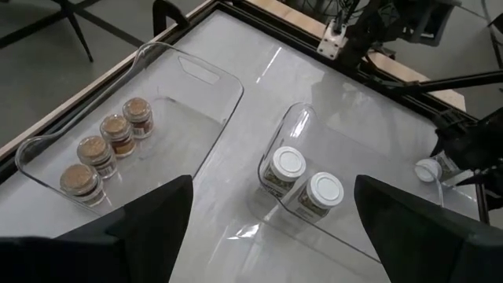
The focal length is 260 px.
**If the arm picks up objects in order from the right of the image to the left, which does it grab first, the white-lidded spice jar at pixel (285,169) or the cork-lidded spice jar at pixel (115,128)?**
The white-lidded spice jar

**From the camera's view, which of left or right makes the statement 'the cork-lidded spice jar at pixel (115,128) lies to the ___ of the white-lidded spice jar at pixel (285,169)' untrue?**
Right

